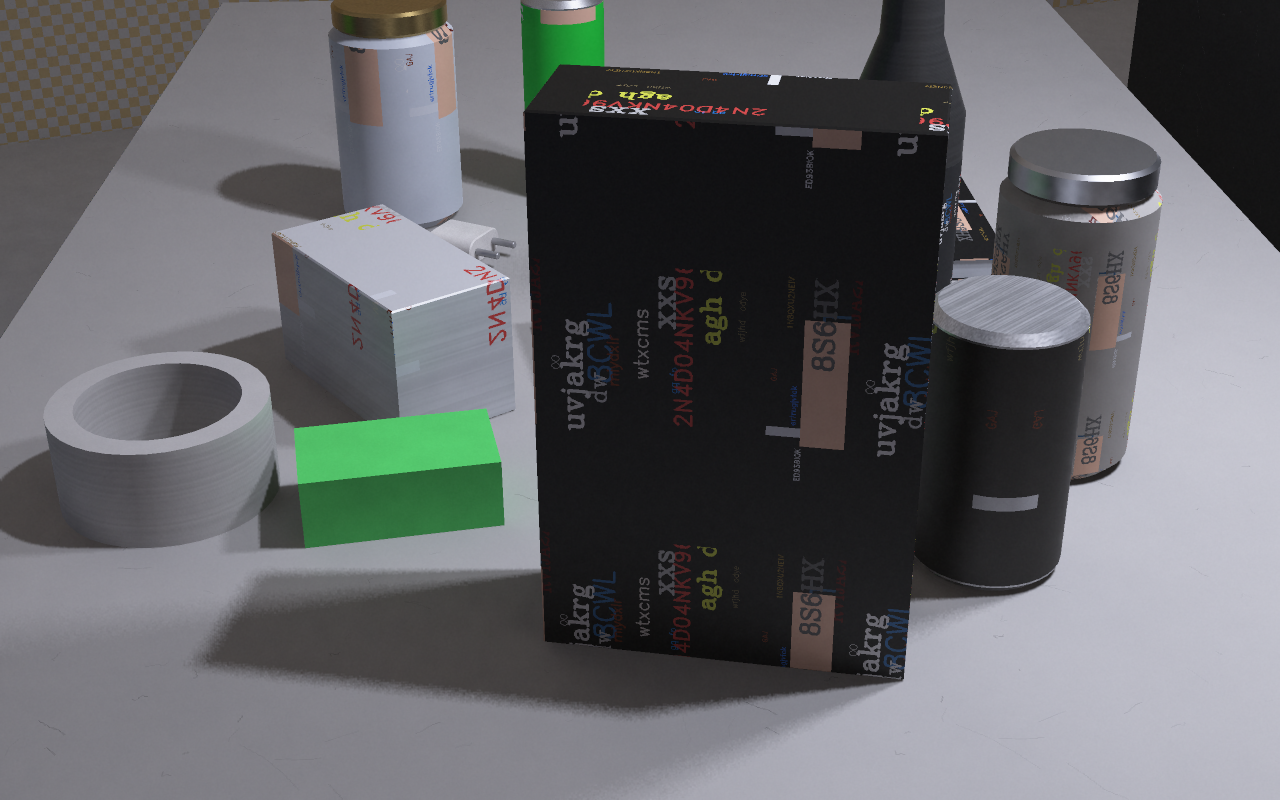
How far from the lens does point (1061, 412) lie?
702 mm

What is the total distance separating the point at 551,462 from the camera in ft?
2.190

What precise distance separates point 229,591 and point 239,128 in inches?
24.28

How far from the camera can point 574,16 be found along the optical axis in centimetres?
108.2

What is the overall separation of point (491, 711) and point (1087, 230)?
0.331 m

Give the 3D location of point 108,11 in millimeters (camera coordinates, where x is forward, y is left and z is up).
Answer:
(3624, 1115, 815)

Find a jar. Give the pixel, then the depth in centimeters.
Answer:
(396,107), 105.6 centimeters

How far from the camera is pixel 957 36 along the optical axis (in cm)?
147.9

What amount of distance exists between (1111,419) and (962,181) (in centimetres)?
36.2

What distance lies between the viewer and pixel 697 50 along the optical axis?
1446mm

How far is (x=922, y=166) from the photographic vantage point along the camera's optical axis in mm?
585

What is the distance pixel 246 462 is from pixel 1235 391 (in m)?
0.504

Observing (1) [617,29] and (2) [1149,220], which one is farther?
(1) [617,29]

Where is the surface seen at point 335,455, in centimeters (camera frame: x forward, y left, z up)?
(77.9, 13.7, -2.5)

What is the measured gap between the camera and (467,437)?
79.3 centimetres

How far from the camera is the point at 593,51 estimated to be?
43.32 inches

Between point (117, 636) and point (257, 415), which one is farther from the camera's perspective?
point (257, 415)

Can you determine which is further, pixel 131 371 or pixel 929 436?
pixel 131 371
